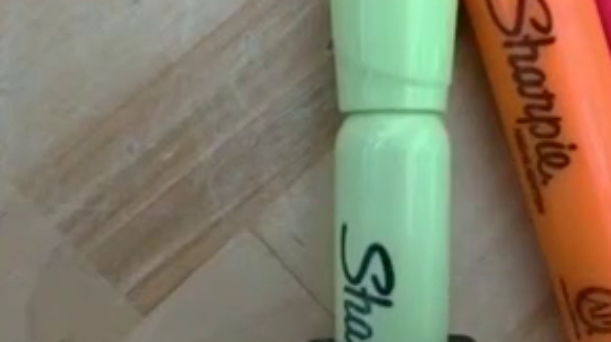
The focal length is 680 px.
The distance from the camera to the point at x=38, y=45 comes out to 10 cm.
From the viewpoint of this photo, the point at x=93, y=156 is 10 cm away.
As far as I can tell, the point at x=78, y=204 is 10 cm from the camera.
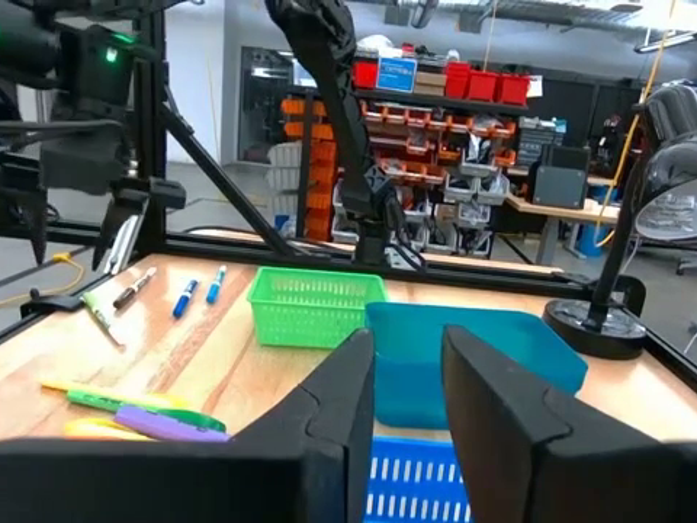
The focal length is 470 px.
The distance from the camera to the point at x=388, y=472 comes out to 29 cm.
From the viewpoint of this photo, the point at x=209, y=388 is 42 cm away.
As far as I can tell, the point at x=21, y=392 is 39 cm from the camera.
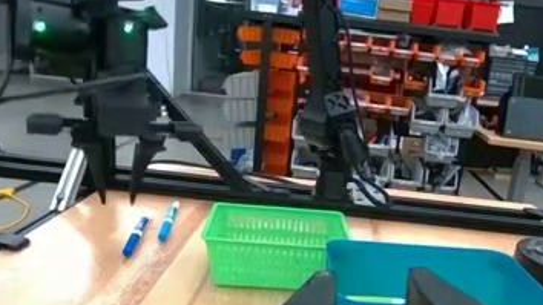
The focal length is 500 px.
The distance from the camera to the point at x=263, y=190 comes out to 74 cm.
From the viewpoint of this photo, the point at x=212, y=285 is 50 cm away.
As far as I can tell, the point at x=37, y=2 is 52 cm from the camera.
